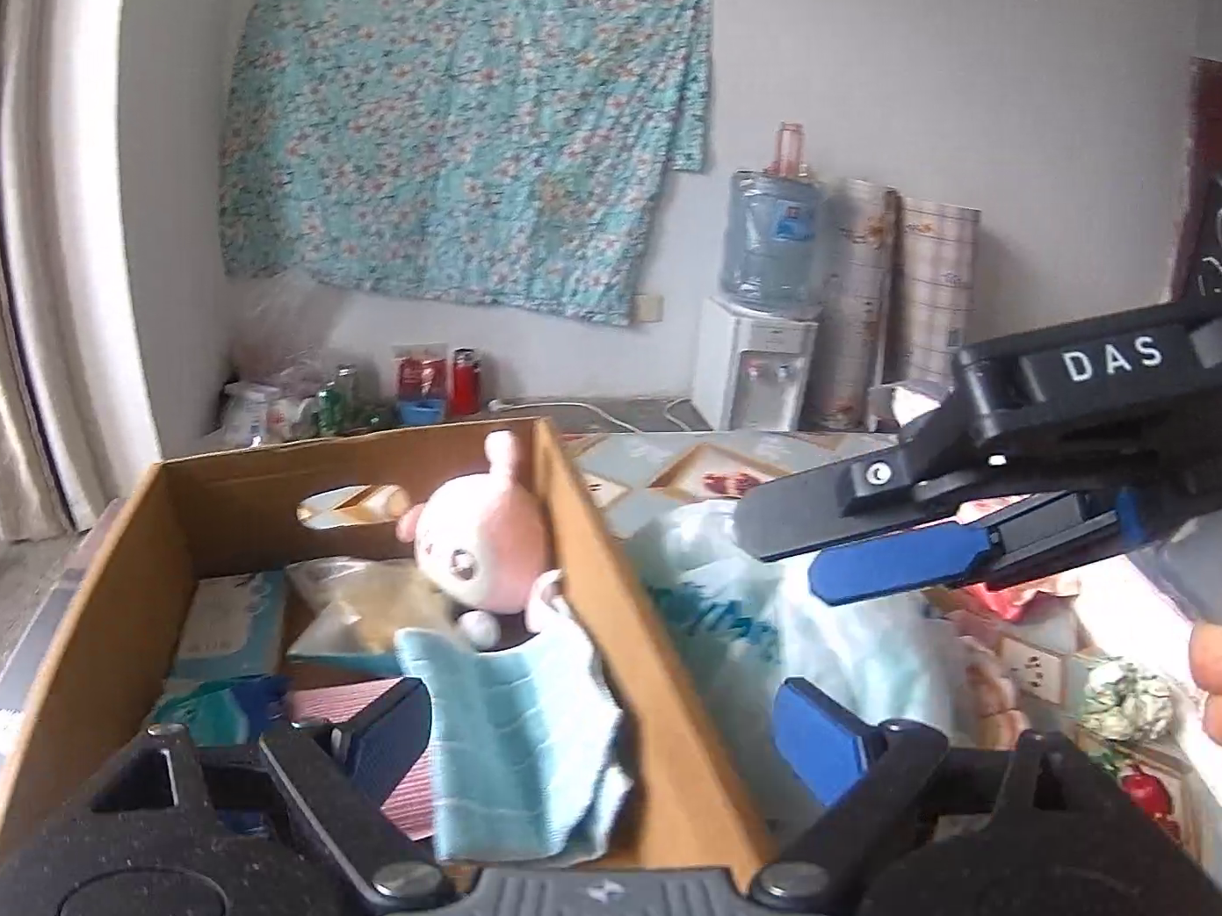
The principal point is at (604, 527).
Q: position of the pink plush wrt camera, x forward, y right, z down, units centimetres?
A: (40.7, -7.7, -0.4)
